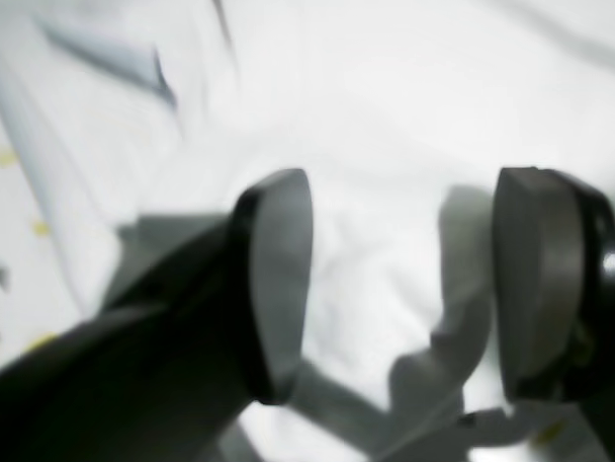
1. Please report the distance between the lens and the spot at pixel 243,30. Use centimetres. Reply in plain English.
From the lens, the spot at pixel 243,30 is about 22.2 cm away.
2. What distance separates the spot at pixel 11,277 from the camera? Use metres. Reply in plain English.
The spot at pixel 11,277 has a depth from the camera of 0.210 m.
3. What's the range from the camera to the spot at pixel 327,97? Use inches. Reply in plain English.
The spot at pixel 327,97 is at a depth of 8.4 in.
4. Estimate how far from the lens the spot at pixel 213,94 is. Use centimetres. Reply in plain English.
The spot at pixel 213,94 has a depth from the camera of 21.9 cm.
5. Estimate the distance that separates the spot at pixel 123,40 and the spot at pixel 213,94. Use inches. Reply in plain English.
The spot at pixel 123,40 and the spot at pixel 213,94 sit about 1.5 in from each other.
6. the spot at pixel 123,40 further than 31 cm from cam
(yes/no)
no
